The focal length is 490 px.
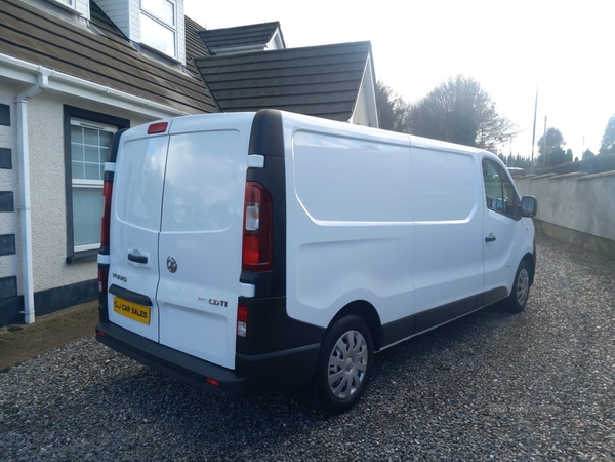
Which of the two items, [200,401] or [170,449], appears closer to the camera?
[170,449]

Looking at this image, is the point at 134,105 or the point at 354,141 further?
the point at 134,105

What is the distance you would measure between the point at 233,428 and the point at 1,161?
399 cm

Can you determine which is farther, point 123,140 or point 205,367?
point 123,140

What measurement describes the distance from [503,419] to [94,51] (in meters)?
6.97

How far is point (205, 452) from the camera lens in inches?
122

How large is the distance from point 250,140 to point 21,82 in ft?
12.3

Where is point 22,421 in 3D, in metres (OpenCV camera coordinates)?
(-2.04, 1.36, 3.47)

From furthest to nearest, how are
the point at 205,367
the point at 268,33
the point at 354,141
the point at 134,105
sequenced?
the point at 268,33 → the point at 134,105 → the point at 354,141 → the point at 205,367

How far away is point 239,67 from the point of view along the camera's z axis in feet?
38.5

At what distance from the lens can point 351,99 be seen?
391 inches

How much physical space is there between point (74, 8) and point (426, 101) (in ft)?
138

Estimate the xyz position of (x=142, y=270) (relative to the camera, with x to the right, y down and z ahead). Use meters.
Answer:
(-1.22, 0.29, 3.60)

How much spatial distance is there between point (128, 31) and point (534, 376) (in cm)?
830

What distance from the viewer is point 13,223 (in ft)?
17.8

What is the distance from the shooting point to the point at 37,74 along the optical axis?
5.37m

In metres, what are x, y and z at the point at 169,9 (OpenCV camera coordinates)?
(-2.79, -4.46, 9.84)

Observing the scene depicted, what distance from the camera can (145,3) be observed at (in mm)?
9102

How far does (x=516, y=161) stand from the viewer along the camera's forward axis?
45875mm

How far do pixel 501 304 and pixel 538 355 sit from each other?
1.54 m

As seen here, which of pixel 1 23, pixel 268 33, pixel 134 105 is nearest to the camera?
pixel 1 23

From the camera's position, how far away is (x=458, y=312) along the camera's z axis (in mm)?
4965

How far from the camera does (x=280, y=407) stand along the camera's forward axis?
3725 millimetres
